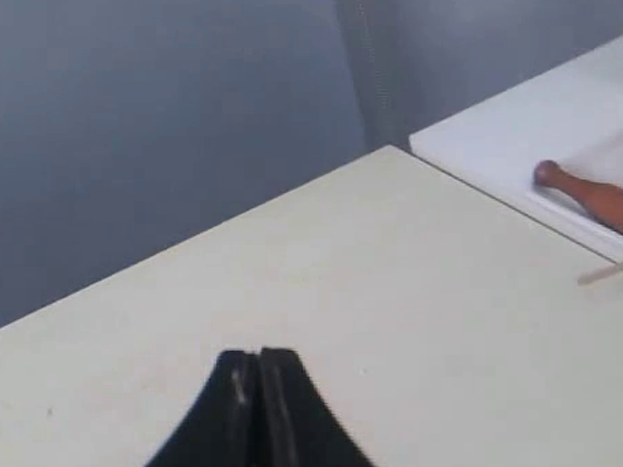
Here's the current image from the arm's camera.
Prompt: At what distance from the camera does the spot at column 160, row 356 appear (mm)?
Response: 589

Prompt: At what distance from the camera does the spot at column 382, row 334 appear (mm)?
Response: 533

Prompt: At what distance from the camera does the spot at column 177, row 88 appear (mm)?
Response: 942

